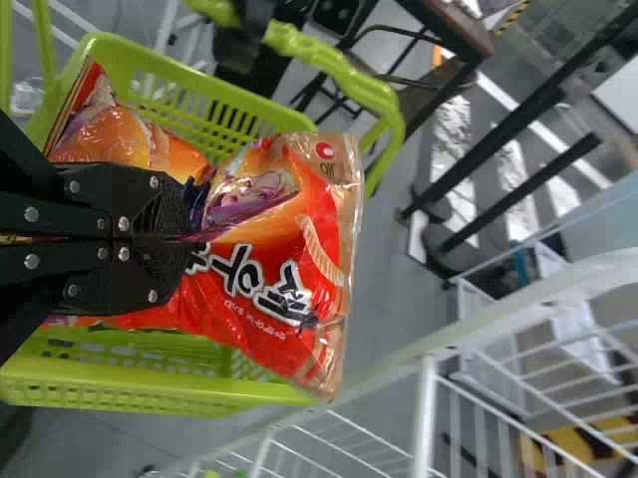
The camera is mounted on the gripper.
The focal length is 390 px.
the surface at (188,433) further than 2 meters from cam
no
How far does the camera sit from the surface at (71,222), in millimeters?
104 millimeters
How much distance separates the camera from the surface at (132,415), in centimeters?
98.3 centimeters
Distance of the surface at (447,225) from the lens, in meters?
2.312 meters
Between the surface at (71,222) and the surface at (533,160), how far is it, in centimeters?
447.3 centimeters
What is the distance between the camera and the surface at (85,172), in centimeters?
11.0 centimeters
